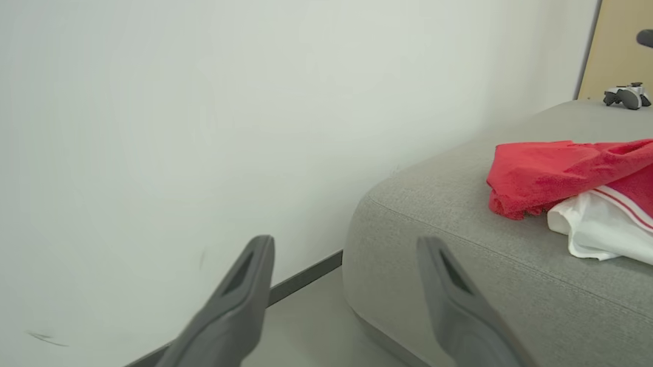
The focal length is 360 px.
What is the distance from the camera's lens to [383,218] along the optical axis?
56.1 centimetres

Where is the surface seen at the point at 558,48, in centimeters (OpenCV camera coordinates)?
(103.6, -60.7, 155.8)

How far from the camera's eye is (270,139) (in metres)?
0.748

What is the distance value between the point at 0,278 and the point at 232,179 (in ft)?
1.246

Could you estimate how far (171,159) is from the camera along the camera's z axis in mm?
636

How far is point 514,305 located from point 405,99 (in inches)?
27.17

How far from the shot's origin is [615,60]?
5.732ft

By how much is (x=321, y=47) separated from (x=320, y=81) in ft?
0.218

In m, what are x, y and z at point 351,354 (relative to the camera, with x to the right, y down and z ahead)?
(0.051, 0.355, 0.709)

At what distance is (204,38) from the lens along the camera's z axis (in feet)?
2.041

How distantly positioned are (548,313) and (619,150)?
0.207 metres

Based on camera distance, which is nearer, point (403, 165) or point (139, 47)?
point (139, 47)

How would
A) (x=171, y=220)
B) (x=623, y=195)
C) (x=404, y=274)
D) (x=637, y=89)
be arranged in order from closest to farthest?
(x=623, y=195)
(x=404, y=274)
(x=171, y=220)
(x=637, y=89)

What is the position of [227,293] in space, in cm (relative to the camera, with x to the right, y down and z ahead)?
(-2.2, 2.4, 7.8)

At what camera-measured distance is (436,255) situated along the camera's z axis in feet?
0.300

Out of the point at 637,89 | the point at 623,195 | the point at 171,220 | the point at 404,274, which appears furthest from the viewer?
the point at 637,89

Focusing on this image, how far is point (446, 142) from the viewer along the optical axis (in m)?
1.161

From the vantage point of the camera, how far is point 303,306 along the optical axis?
0.852m

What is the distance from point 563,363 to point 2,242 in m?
0.751

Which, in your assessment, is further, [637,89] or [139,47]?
[637,89]

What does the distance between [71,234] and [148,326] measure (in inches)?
9.16

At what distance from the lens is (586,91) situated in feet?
6.083

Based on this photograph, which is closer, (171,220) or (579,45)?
(171,220)
